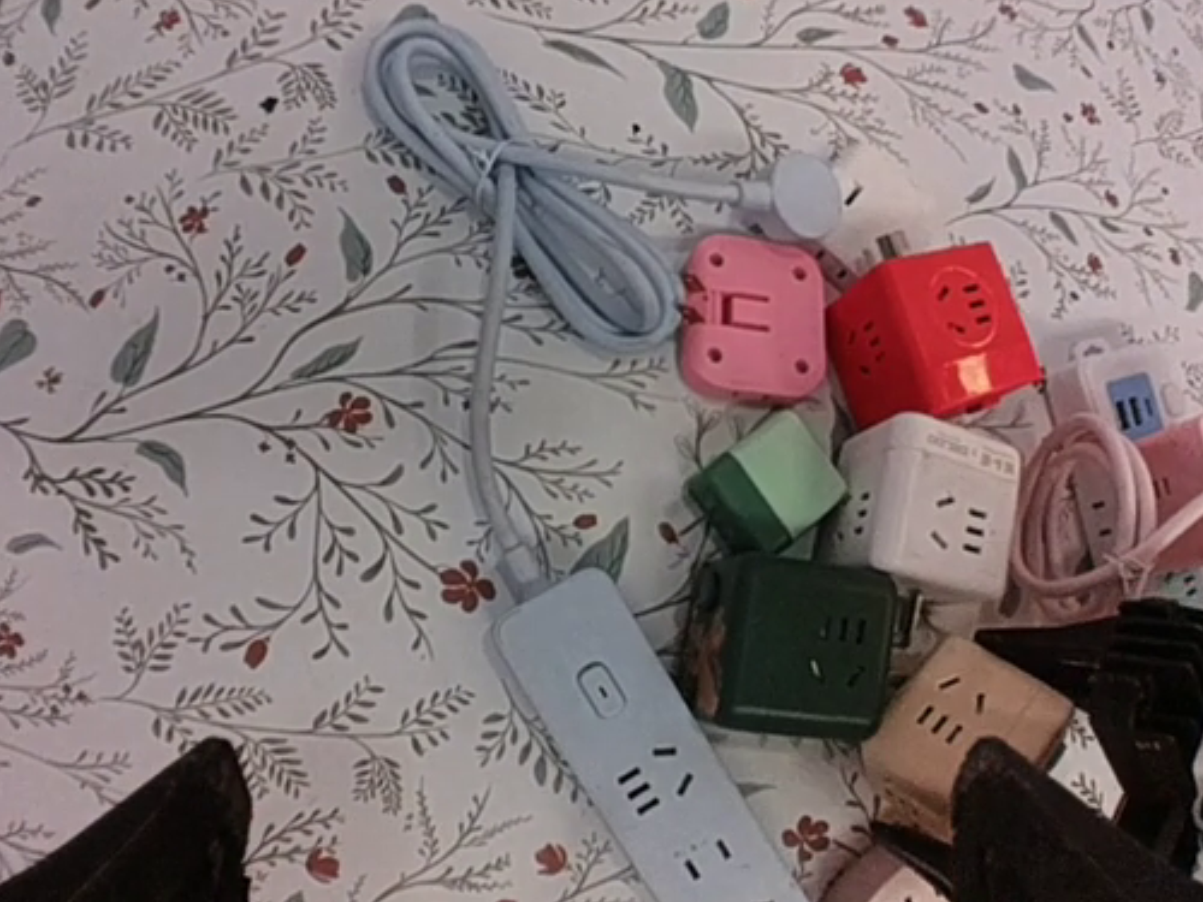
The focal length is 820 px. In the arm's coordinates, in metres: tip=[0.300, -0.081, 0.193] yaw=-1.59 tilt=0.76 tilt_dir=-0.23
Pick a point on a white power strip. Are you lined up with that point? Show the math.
White power strip: pixel (571, 643)
Going straight down, the gripper lands at: (492, 688)
Gap right in the picture ≈ 0.024 m
Gap up in the picture ≈ 0.017 m
Picture right, in the arm's axes = (cos(yaw), sin(yaw)) = (cos(-1.59), sin(-1.59)) = (-0.019, -1.000)
Picture up, in the arm's axes = (-sin(yaw), cos(yaw)) = (1.000, -0.019)
Move = gap right × picture right + gap up × picture up = 0.024 × (-0.019, -1.000) + 0.017 × (1.000, -0.019) = (0.017, -0.024) m
Goal = tip + move = (0.300, -0.081) + (0.017, -0.024) = (0.317, -0.105) m
Length of the move = √(0.017² + (-0.024)²) = 0.029 m
Lined up (within 0.02 m)? 0.029 ≥ 0.02, so no
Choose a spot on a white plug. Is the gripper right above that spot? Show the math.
White plug: pixel (929, 511)
Going straight down, the gripper lands at: (492, 688)
Gap right in the picture ≈ 0.141 m
Gap up in the picture ≈ 0.058 m
Picture right, in the arm's axes = (cos(yaw), sin(yaw)) = (cos(-1.59), sin(-1.59)) = (-0.019, -1.000)
Picture up, in the arm's axes = (-sin(yaw), cos(yaw)) = (1.000, -0.019)
Move = gap right × picture right + gap up × picture up = 0.141 × (-0.019, -1.000) + 0.058 × (1.000, -0.019) = (0.055, -0.142) m
Goal = tip + move = (0.300, -0.081) + (0.055, -0.142) = (0.355, -0.223) m
Length of the move = √(0.055² + (-0.142)²) = 0.152 m
Lined up (within 0.02 m)? 0.152 ≥ 0.02, so no
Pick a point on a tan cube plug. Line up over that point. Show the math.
Tan cube plug: pixel (968, 696)
Going straight down, the gripper lands at: (492, 688)
Gap right in the picture ≈ 0.155 m
Gap up in the picture ≈ -0.007 m
Picture right, in the arm's axes = (cos(yaw), sin(yaw)) = (cos(-1.59), sin(-1.59)) = (-0.019, -1.000)
Picture up, in the arm's axes = (-sin(yaw), cos(yaw)) = (1.000, -0.019)
Move = gap right × picture right + gap up × picture up = 0.155 × (-0.019, -1.000) + (-0.007) × (1.000, -0.019) = (-0.010, -0.155) m
Goal = tip + move = (0.300, -0.081) + (-0.010, -0.155) = (0.290, -0.236) m
Length of the move = √((-0.010)² + (-0.155)²) = 0.155 m
Lined up to begin with (within 0.02 m)? 0.155 ≥ 0.02, so no
